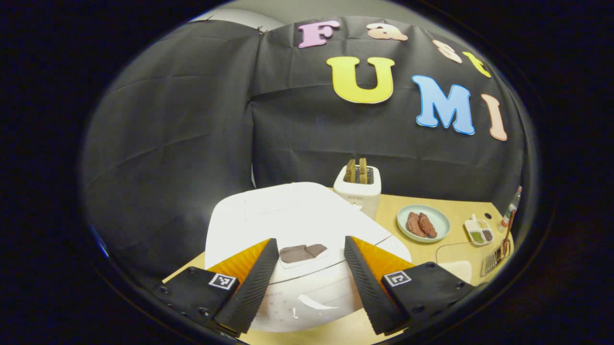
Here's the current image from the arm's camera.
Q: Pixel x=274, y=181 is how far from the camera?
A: 99.7 cm
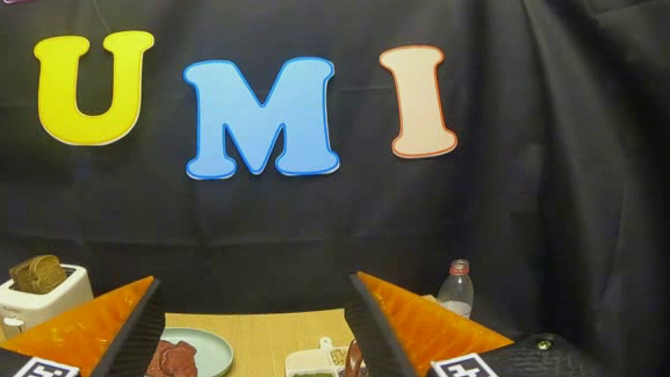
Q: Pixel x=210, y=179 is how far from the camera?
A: 79.2 cm
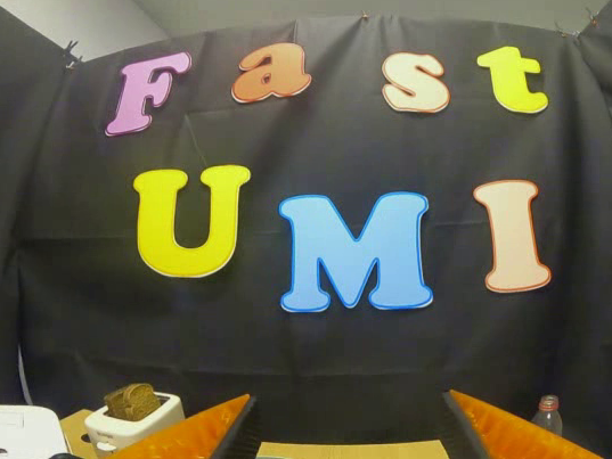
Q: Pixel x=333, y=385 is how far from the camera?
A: 76.0 cm
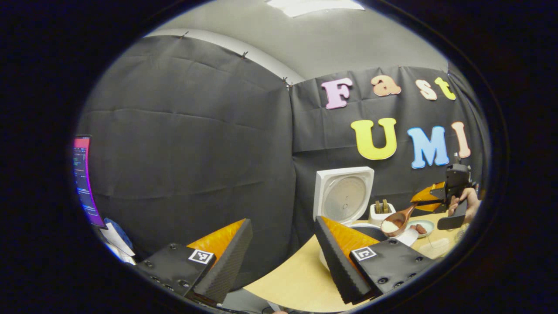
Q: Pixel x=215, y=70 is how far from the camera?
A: 68.0 cm
